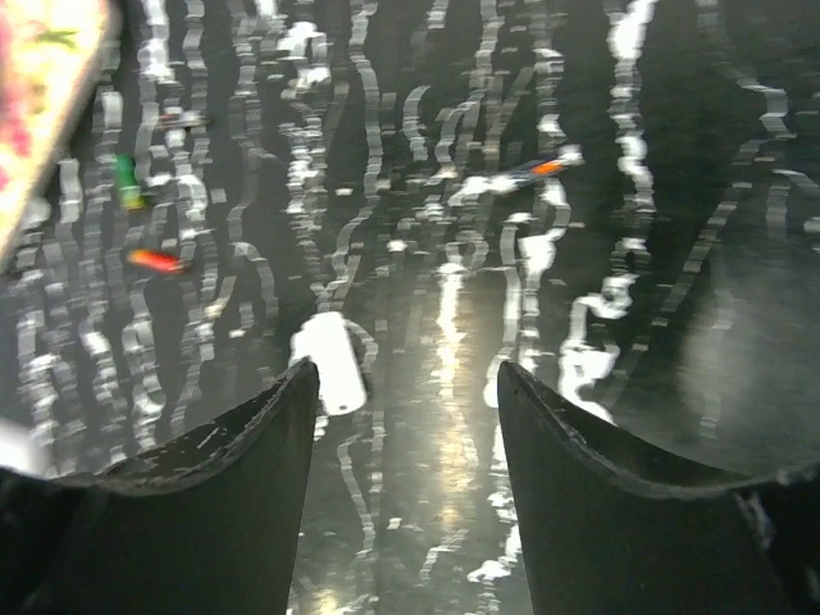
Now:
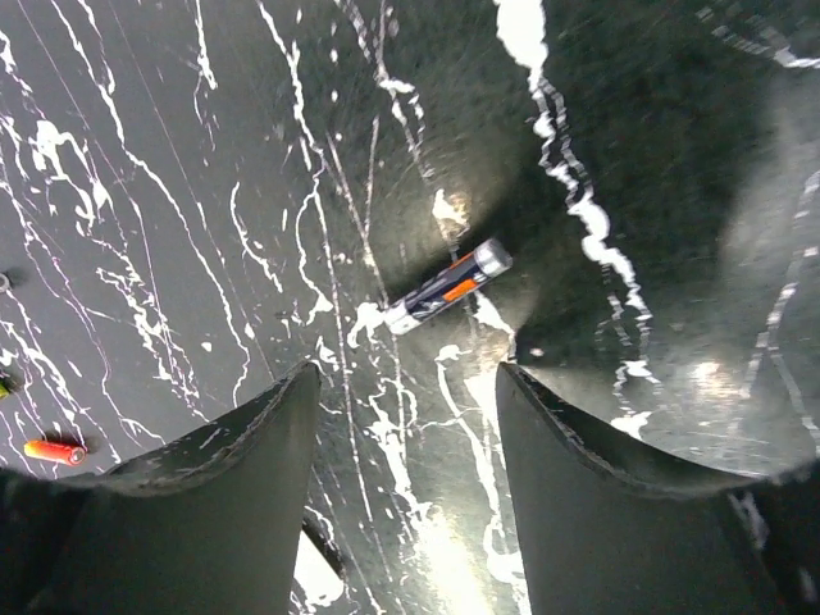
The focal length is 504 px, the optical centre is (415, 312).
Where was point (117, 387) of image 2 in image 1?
[249, 215]
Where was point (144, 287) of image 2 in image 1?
[321, 141]
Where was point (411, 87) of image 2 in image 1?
[559, 55]
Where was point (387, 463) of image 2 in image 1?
[440, 297]
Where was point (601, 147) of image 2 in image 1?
[653, 108]
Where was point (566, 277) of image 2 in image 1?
[612, 179]
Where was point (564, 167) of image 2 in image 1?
[630, 115]
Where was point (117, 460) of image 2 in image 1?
[209, 282]
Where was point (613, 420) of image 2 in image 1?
[612, 279]
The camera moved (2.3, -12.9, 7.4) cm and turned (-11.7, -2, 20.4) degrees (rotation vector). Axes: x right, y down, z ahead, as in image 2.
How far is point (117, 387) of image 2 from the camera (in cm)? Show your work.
Match in image 1: (249, 215)
Lens distortion: small
Corrected for the turn = (249, 215) rotated by (11.7, 2, -20.4) degrees = (218, 172)
Shift in y = 172 - 387 = -215 px
Pixels from centre = 172 - 312 = -140 px
Depth = (focal length * move down - pixels from centre * move ahead) / shift = (504 * (-12.9) - (-140) * 7.4) / (-215) = (-6501.6 - (-1036)) / (-215) = -5465.6 / (-215) = 25.4 cm
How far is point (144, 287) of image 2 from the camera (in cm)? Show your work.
Match in image 1: (321, 141)
Lens distortion: small
Corrected for the turn = (321, 141) rotated by (11.7, 2, -20.4) degrees = (254, 66)
Shift in y = 66 - 287 = -221 px
Pixels from centre = 66 - 312 = -246 px
Depth = (focal length * move down - pixels from centre * move ahead) / shift = (504 * (-12.9) - (-246) * 7.4) / (-221) = (-6501.6 - (-1820.4)) / (-221) = -4681.2 / (-221) = 21.2 cm
